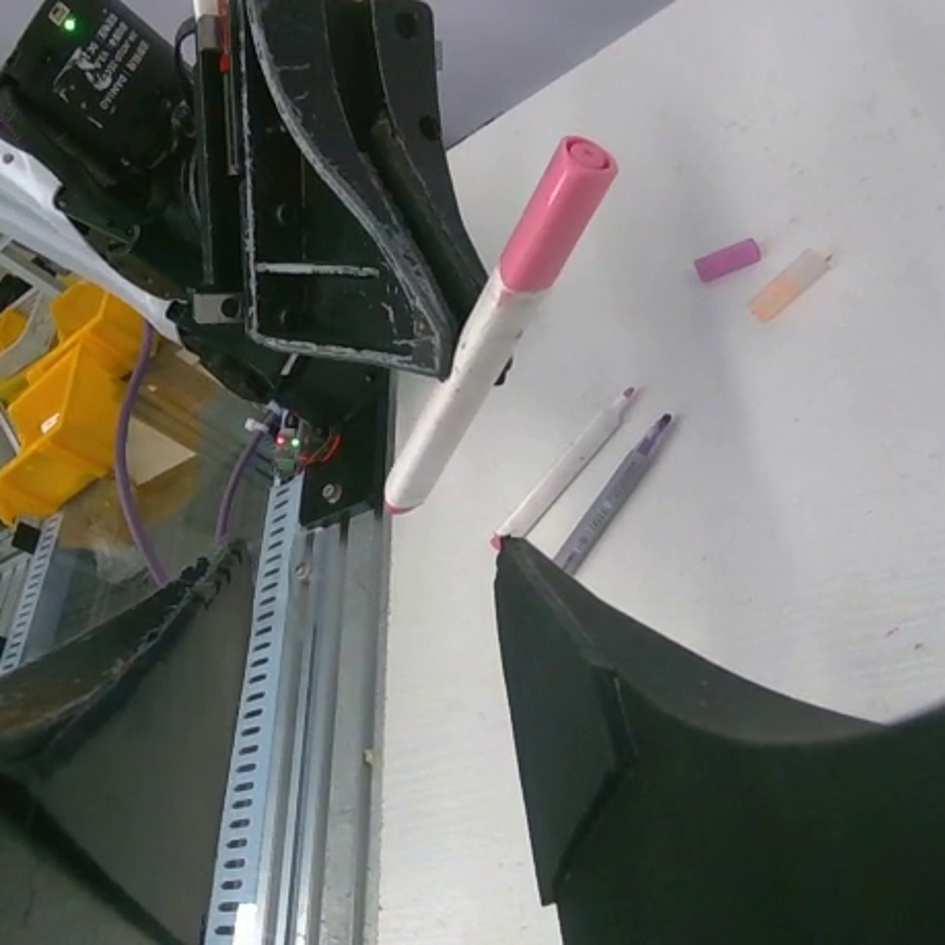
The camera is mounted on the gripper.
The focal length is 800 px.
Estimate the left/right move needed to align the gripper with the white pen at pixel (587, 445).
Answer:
Right 10.9 centimetres.
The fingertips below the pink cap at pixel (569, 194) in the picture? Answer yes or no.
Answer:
Yes.
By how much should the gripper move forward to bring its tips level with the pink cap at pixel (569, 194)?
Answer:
5.5 centimetres.
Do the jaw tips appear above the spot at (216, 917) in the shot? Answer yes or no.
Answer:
Yes.
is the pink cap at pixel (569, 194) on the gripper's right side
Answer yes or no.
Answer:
Yes.
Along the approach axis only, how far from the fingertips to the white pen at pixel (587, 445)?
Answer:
19.1 centimetres.
